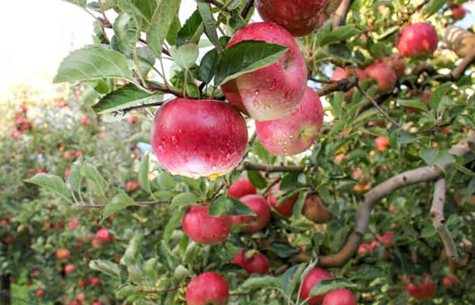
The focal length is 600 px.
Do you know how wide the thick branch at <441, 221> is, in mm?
19 millimetres
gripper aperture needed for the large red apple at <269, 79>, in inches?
3.3 inches
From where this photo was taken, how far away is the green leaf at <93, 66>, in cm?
48.3 centimetres
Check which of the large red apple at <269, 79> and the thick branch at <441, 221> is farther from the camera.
The thick branch
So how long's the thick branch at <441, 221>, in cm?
13.7 centimetres
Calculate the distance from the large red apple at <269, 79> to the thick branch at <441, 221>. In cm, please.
50.8 centimetres
